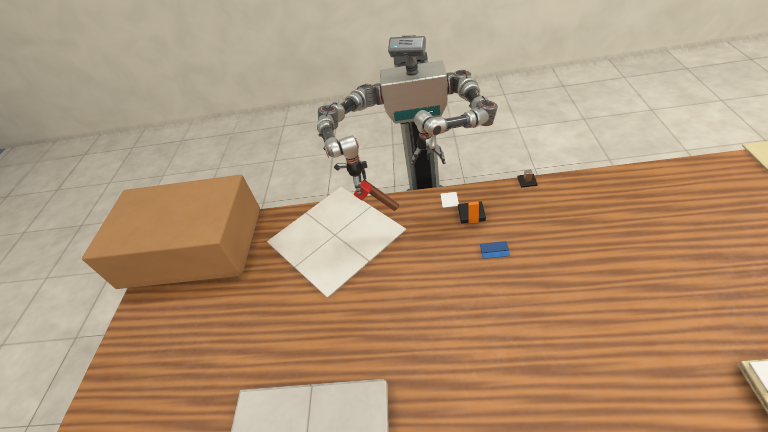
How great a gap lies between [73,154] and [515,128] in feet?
16.354

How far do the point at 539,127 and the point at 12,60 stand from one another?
18.006 feet

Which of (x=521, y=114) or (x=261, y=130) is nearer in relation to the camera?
(x=521, y=114)

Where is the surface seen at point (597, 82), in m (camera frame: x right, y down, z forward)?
(2.181, -1.364, 4.170)

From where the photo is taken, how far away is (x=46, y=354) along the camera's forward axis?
2.929m

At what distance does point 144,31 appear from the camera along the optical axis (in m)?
4.140

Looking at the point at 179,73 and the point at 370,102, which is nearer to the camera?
the point at 370,102

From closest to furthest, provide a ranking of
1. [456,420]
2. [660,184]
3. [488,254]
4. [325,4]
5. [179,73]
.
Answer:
1. [456,420]
2. [488,254]
3. [660,184]
4. [325,4]
5. [179,73]

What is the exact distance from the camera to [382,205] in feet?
7.631

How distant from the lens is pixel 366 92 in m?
2.237

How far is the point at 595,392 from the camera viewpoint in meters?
1.497

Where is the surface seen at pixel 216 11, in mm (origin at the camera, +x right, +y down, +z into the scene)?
(-1646, -2010, 4011)

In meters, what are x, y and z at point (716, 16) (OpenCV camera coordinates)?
(3.359, -2.016, 4.124)

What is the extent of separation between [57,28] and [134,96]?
0.878 m

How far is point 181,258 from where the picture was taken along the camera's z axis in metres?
2.006

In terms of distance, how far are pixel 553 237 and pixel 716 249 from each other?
0.677 meters

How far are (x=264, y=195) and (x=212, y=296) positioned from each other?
180.8 cm

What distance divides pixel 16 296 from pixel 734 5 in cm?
709.9

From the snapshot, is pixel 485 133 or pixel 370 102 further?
pixel 485 133

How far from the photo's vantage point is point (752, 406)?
4.570ft

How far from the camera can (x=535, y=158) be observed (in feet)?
11.619

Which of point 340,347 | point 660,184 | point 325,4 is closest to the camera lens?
point 340,347

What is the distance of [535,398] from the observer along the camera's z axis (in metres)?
1.514
